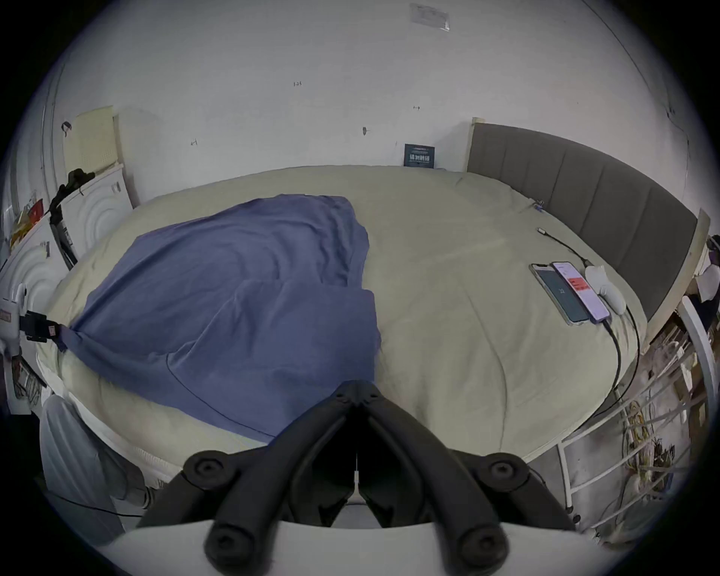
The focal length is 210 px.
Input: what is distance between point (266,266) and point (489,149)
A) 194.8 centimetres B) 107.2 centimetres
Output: B) 107.2 centimetres
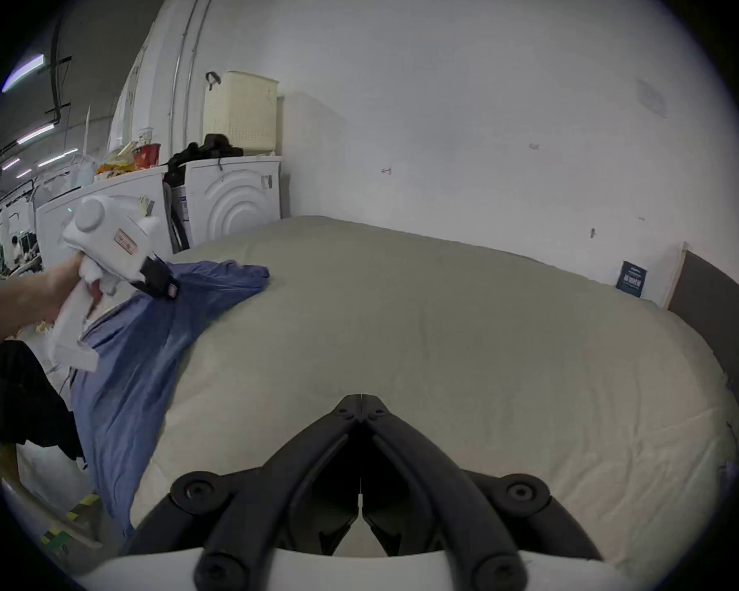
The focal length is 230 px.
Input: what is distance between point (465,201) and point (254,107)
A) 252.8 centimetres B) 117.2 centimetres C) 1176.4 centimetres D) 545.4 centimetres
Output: B) 117.2 centimetres
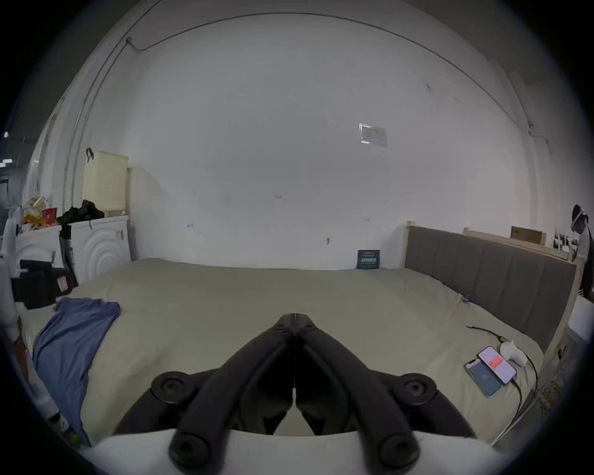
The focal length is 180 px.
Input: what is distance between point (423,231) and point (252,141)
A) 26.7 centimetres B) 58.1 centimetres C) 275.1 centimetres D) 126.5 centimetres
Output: D) 126.5 centimetres
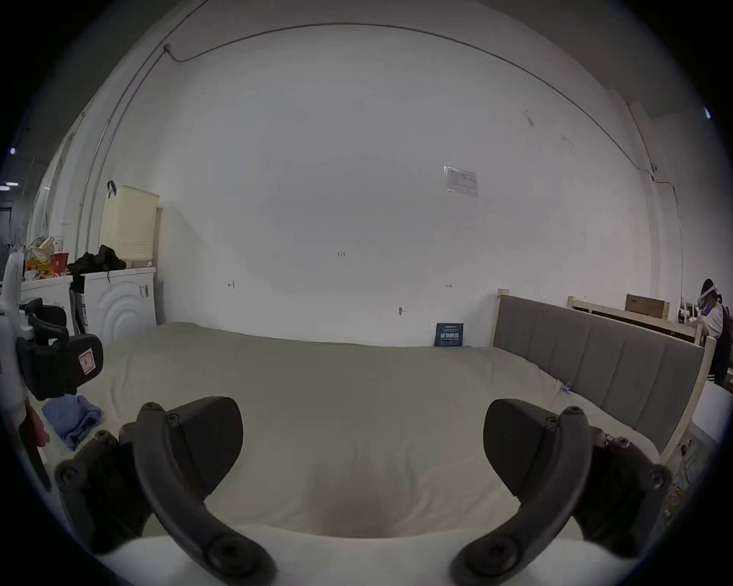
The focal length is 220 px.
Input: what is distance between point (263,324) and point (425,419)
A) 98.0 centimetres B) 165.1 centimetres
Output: A) 98.0 centimetres
